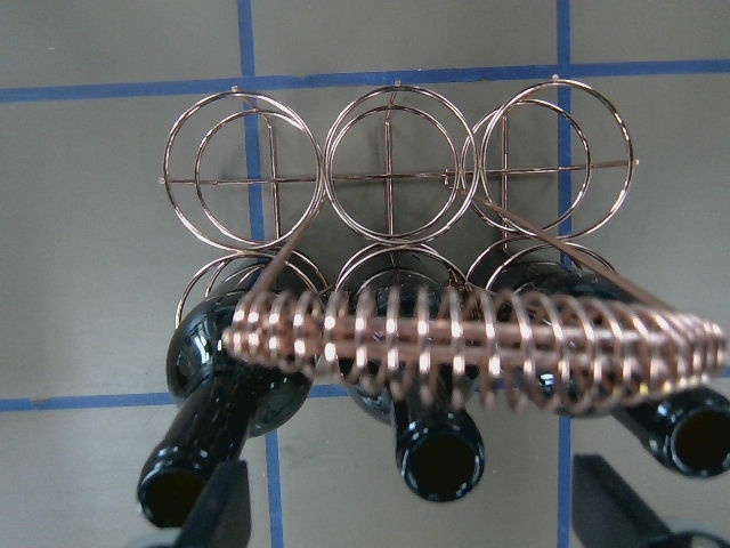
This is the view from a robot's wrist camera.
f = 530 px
How distant is the bottle at (232, 400) from the gripper fingertips?
69 mm
